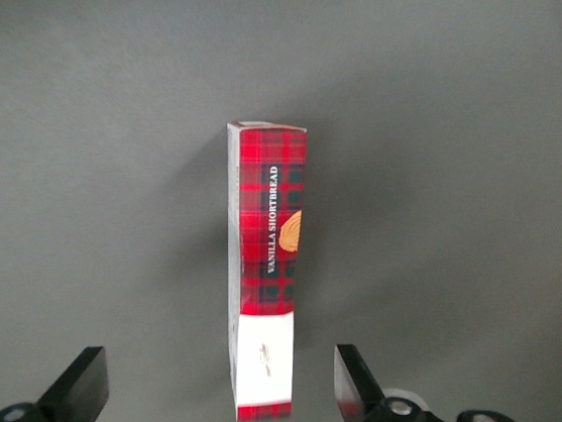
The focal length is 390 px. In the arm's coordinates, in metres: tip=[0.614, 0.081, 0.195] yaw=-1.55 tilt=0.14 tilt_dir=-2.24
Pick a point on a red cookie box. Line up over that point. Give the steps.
Red cookie box: at (265, 268)
Going straight down, the gripper lands at: (209, 228)
Error right in the image: about 0.035 m
Error up in the image: about -0.001 m
Image right, in the arm's axes = (cos(yaw), sin(yaw)) = (cos(-1.55), sin(-1.55)) = (0.021, -1.000)
Image up, in the arm's axes = (-sin(yaw), cos(yaw)) = (1.000, 0.021)
Move = error right * image right + error up * image up = 0.035 * (0.021, -1.000) + (-0.001) * (1.000, 0.021) = (0.000, -0.035) m
Target = tip + move = (0.614, 0.081) + (0.000, -0.035) = (0.614, 0.046) m
Length of the move = sqrt(0.000^2 + (-0.035)^2) = 0.035 m
Lined up to begin with (within 0.02 m)? 0.035 >= 0.02, so no
